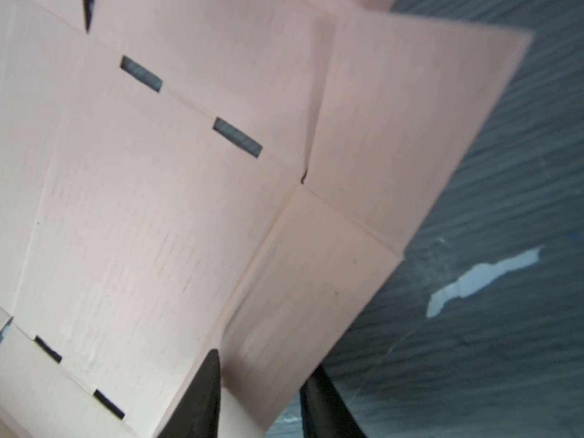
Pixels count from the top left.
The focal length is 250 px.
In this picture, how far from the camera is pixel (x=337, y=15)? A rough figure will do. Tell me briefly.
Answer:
Looking through the camera, pixel (x=337, y=15) is about 7 centimeters away.
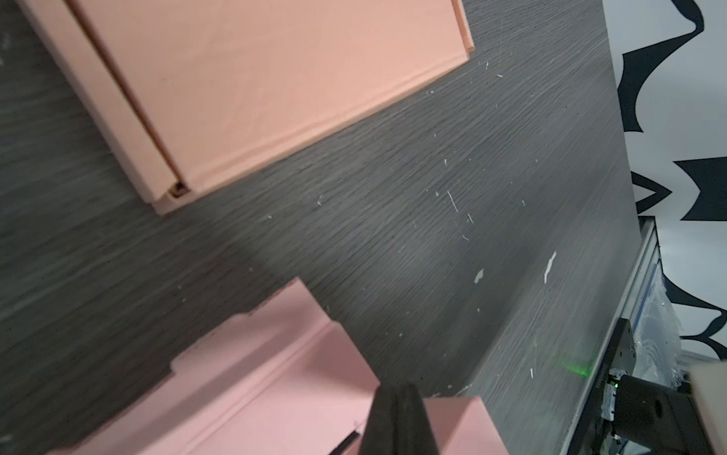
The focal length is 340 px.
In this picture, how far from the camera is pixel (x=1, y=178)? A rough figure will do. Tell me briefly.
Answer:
Looking through the camera, pixel (x=1, y=178) is about 10 centimeters away.
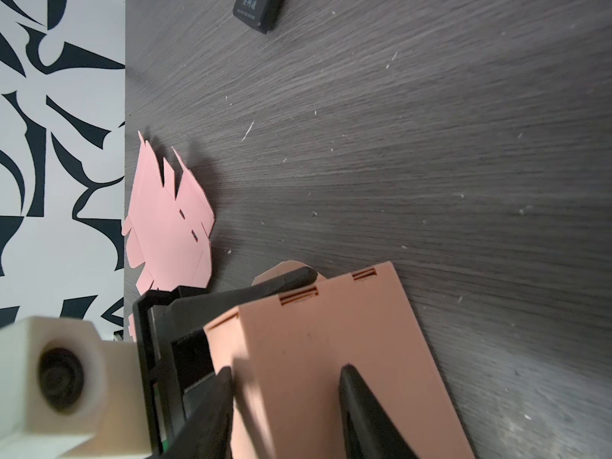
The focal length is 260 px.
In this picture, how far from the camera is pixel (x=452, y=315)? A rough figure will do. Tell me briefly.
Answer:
Looking through the camera, pixel (x=452, y=315) is about 14 centimeters away.
